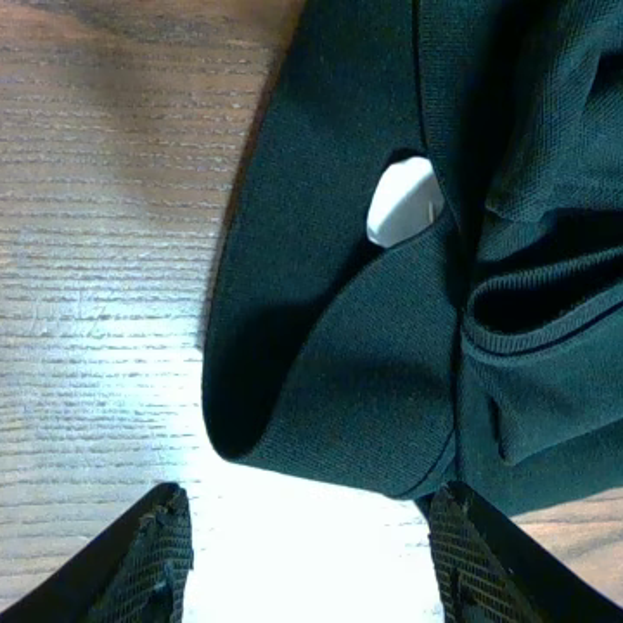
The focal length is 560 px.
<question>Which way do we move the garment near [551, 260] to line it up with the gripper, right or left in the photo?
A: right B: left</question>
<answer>B</answer>
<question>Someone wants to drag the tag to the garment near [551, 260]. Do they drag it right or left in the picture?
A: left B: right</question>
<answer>B</answer>
